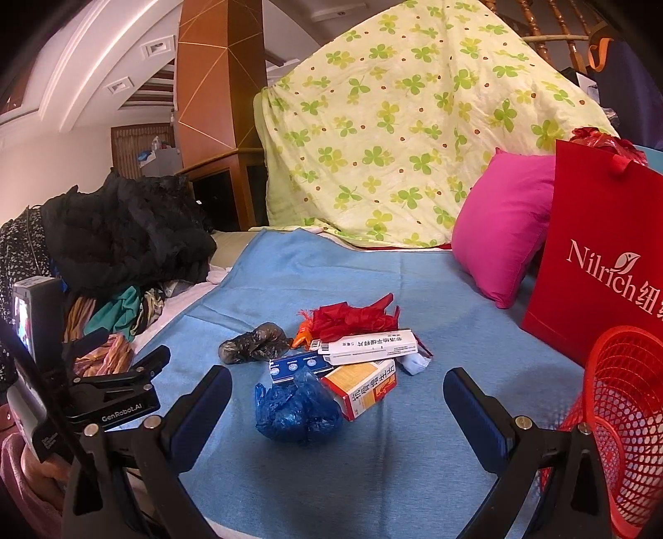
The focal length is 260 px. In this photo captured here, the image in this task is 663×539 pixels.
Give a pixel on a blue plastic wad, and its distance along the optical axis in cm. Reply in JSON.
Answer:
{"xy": [296, 409], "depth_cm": 24.6}

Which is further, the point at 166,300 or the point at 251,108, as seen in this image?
the point at 251,108

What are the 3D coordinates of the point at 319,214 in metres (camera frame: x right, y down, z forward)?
(-0.069, -0.327, 1.036)

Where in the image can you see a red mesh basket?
[622,411]

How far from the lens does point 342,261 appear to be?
2.546 feet

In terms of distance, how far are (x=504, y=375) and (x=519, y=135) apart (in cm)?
65.4

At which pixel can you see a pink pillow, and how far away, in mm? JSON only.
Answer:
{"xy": [497, 224], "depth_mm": 441}

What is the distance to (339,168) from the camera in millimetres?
1005

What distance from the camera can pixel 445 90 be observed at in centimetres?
73.1

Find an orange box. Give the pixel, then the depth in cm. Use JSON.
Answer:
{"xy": [365, 388], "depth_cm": 27.4}

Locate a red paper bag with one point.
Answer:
(601, 265)

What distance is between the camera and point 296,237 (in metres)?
0.811

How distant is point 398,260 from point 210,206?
3.155 feet

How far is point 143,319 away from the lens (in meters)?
0.542

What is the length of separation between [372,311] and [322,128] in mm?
992

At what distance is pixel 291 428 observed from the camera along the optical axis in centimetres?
23.7

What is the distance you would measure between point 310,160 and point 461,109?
26.23 inches

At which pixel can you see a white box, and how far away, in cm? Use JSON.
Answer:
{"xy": [369, 346], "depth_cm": 29.0}

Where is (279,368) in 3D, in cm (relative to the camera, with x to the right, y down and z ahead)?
(-7.2, 9.7, 30.7)

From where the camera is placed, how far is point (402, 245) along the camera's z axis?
34.39 inches

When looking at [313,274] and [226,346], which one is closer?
[226,346]

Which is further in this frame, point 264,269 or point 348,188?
point 348,188

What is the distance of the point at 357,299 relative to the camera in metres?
0.547
